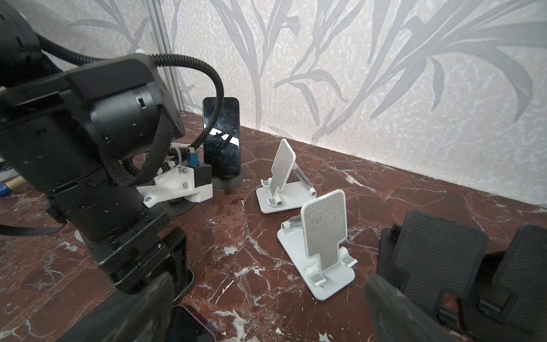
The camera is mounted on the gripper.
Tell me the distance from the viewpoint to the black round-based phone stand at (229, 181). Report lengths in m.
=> 0.421 m
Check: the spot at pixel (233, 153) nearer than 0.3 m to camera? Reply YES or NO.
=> NO
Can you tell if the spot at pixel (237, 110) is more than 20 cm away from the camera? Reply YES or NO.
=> YES
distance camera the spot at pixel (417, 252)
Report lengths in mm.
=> 212 mm
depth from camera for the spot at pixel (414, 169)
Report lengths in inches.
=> 19.0 in
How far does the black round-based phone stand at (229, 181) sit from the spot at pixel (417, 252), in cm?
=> 33.1 cm
